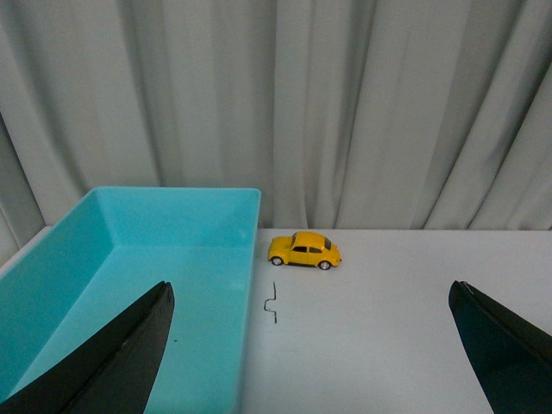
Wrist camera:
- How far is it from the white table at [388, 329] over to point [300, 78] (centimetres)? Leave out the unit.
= 33.0
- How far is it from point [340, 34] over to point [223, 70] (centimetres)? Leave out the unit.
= 15.4
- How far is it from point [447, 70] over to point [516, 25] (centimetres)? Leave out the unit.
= 8.5
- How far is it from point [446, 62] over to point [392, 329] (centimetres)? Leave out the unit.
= 34.4
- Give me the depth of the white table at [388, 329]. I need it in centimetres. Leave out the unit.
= 41.6
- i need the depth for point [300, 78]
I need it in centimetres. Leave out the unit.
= 43.8
